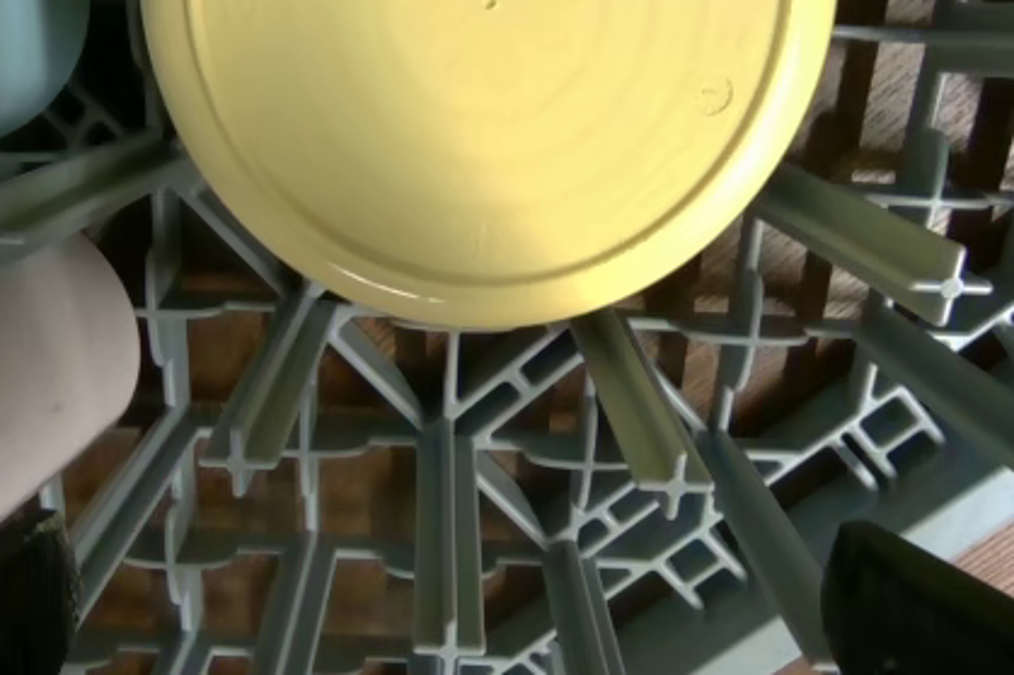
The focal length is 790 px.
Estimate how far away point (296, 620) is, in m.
0.20
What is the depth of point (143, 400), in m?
0.22
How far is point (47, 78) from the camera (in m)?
0.17
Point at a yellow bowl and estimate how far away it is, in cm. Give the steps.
Position in the image: (487, 27)
Edge pixels: (160, 81), (814, 81)
Size in the image = 814 − 160 = 654 px
Real size ≈ 9.4 cm
Depth = focal length × real size / size in the image = 790 × 9.4 / 654 = 11.4 cm
